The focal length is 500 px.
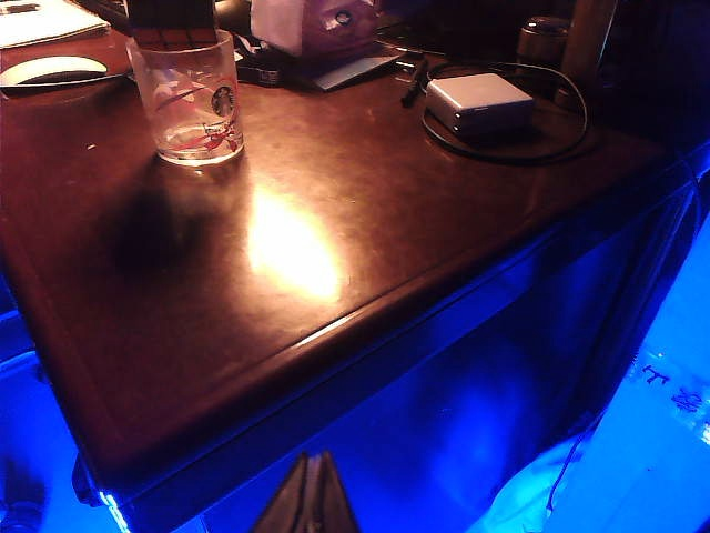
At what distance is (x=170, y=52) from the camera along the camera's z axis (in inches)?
14.21

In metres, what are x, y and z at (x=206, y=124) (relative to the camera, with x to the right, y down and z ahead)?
(-0.122, -0.110, 0.399)

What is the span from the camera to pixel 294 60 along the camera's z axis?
0.608 metres

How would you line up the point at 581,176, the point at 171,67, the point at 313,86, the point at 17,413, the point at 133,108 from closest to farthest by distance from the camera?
the point at 171,67 → the point at 581,176 → the point at 133,108 → the point at 313,86 → the point at 17,413

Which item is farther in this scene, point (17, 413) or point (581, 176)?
point (17, 413)

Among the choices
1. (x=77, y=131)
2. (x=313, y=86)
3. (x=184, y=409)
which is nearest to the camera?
(x=184, y=409)

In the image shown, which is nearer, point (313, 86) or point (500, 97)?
point (500, 97)

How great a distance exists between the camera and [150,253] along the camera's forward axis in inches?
12.60

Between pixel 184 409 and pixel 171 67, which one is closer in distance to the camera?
pixel 184 409

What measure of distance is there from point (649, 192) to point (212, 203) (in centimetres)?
36.7

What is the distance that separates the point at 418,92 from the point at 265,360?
411 mm

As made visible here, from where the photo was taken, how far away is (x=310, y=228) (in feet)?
1.136

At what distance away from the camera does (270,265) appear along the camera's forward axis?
1.026 feet

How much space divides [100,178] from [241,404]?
258 millimetres

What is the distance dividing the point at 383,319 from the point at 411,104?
0.329 metres

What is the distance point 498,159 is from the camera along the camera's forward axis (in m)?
0.430

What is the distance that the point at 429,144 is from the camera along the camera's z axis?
1.504ft

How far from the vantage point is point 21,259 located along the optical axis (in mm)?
315

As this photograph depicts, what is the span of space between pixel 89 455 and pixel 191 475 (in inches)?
1.68

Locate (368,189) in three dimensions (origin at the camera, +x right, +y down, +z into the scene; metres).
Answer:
(0.006, -0.058, 0.390)

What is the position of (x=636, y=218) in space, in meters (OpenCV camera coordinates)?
(0.241, -0.041, 0.445)

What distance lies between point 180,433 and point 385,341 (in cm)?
11.5

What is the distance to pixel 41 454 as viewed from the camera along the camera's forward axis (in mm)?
1117
